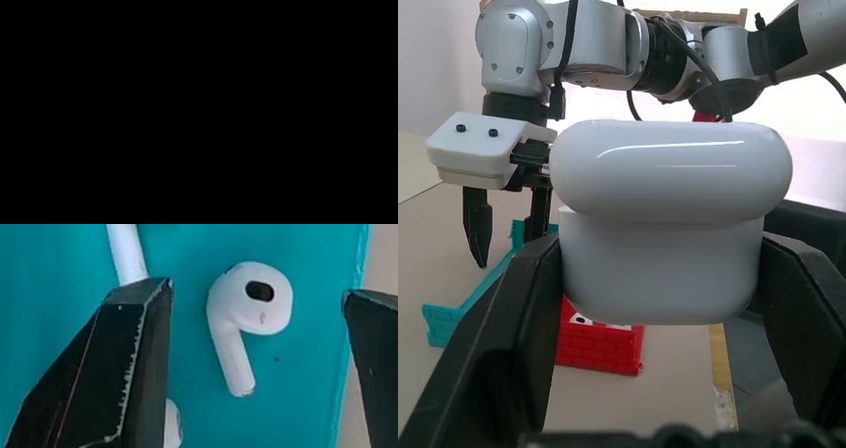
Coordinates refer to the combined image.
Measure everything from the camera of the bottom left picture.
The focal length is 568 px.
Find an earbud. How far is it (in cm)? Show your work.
Position in the image: (243, 303)
Endpoints: (220, 360), (270, 266)
Apparent size = √((270 − 220)² + (360 − 266)²) = 106 px
Physical size ≈ 2.4 cm
Depth = focal length × physical size / apparent size = 568 × 2.4 / 106 = 12.9 cm
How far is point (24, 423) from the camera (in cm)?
6.5
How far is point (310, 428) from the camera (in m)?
0.14
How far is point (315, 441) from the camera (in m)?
0.14
